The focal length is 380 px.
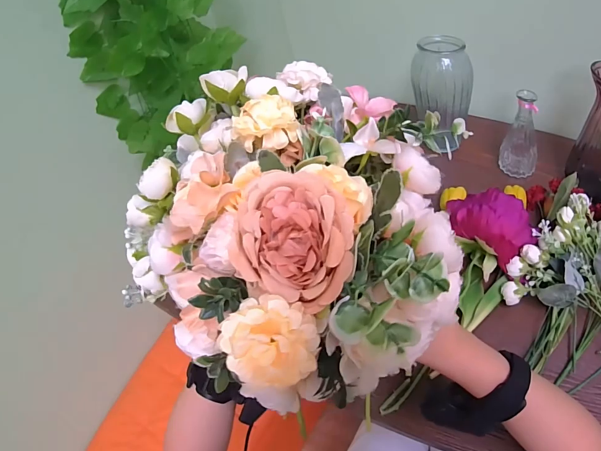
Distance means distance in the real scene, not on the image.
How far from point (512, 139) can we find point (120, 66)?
2.177 ft

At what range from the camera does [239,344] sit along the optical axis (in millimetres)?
153

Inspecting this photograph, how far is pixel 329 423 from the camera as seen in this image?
3.434 ft

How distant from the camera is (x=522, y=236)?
416mm

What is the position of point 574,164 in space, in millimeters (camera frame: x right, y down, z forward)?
(449, -104, 505)

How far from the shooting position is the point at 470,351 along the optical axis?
0.796 feet

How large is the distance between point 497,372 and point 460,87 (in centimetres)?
44.3

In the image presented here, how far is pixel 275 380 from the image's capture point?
153mm

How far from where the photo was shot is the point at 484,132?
25.87 inches

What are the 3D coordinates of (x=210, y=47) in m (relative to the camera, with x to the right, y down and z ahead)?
(-0.181, -0.346, 0.676)

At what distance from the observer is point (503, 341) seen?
15.43 inches

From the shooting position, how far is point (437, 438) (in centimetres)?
35.1

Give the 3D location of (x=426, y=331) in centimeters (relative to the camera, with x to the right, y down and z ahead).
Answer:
(7.4, 6.3, 21.1)

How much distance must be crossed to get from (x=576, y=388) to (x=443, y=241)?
0.34 m

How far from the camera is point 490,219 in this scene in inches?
16.88
